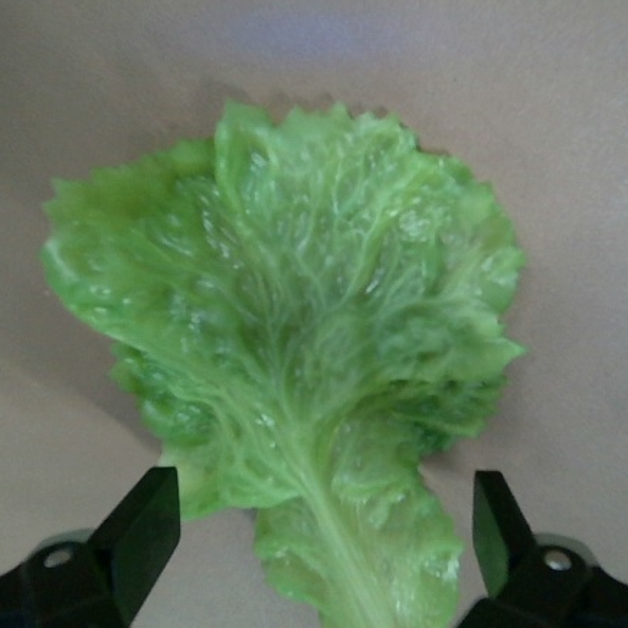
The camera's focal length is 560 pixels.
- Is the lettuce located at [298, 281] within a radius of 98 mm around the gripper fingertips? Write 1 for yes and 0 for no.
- 1
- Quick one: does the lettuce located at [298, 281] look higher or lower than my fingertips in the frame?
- higher
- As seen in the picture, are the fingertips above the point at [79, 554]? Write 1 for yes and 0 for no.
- 1
